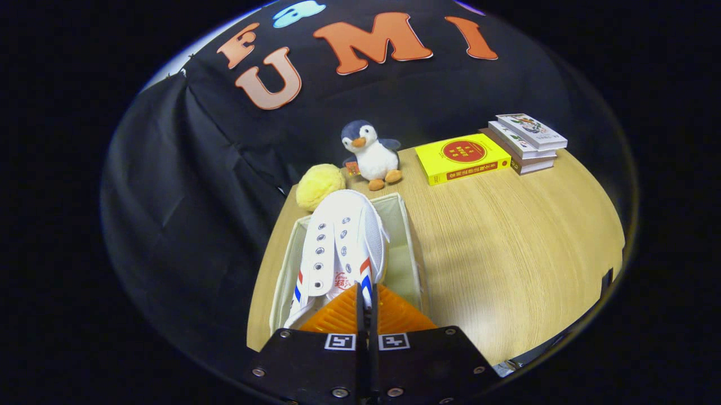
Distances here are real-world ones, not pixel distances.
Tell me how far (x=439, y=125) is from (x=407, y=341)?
78.6cm

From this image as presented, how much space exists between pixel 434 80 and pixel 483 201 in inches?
21.07

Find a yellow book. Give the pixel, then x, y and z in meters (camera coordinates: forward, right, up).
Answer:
[462,161], at (0.443, 0.260, 0.153)

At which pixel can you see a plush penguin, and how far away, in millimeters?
(372, 154), 496 millimeters

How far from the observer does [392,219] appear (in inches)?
11.76

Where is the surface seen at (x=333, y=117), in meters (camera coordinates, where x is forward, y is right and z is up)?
(0.665, -0.137, 0.435)

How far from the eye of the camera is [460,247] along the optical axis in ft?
1.061

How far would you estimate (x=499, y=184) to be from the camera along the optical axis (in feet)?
1.267

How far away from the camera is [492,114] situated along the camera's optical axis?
537 millimetres

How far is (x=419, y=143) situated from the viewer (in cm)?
72.0

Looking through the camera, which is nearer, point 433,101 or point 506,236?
point 506,236

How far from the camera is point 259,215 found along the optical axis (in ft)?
3.068

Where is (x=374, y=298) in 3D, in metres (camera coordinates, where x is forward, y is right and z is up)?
(0.112, 0.005, -0.069)

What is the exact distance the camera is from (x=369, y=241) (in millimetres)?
155

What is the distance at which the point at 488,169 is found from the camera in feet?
1.385

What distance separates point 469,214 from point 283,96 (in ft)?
2.722

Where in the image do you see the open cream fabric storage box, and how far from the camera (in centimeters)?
(403, 253), 35.1 centimeters

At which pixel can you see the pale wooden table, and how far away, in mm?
[507, 236], 290 mm

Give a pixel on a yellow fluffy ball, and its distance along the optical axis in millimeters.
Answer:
(320,185), 507 millimeters

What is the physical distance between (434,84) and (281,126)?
2.238 feet

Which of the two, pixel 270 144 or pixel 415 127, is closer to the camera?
pixel 415 127

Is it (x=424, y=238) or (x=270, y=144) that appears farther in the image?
(x=270, y=144)
